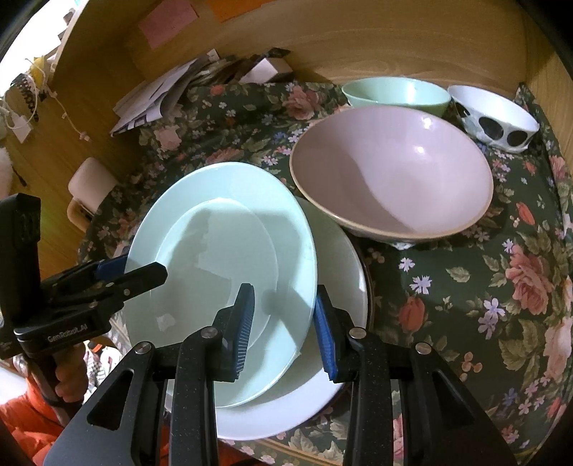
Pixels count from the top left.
**dist the spot at (221, 291) to the spot at (173, 61), in centimeters? Use a full sentence.**
The direct distance between the spot at (221, 291) and the spot at (173, 61) works out to 48.7 cm.

**dist the spot at (391, 211) to the spot at (288, 252), in centimeters? Use a full sentence.**
The direct distance between the spot at (391, 211) and the spot at (288, 252) works out to 10.0 cm.

**dist the spot at (404, 128) to the spot at (315, 294), in centimeters? Use a full sentence.**
The direct distance between the spot at (404, 128) and the spot at (315, 294) works out to 17.8 cm.

**distance camera the spot at (173, 61)
Report lengths in centimeters. Use a full sentence.**
The depth of the spot at (173, 61) is 32.0 cm.

**closer to camera: the spot at (404, 128) or the spot at (315, 294)? Use a full sentence.**
Measured from the camera, the closer of the spot at (404, 128) and the spot at (315, 294) is the spot at (315, 294).

